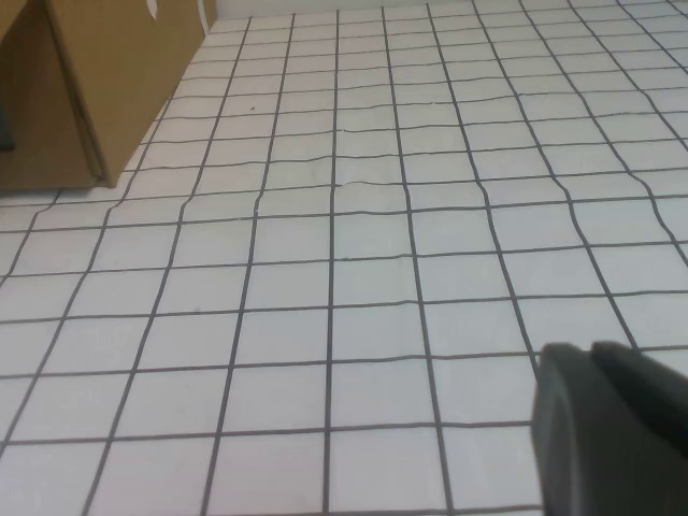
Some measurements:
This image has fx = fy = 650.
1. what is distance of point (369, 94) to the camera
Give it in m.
about 0.546 m
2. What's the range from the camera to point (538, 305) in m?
about 0.330 m
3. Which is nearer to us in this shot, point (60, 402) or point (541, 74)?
point (60, 402)
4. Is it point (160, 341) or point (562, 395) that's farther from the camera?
point (160, 341)
